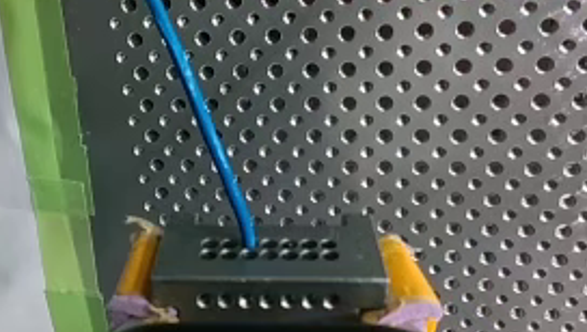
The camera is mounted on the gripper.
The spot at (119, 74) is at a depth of 14.8 inches.
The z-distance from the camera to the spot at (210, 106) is 15.1 inches.
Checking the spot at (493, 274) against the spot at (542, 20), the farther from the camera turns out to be the spot at (493, 274).
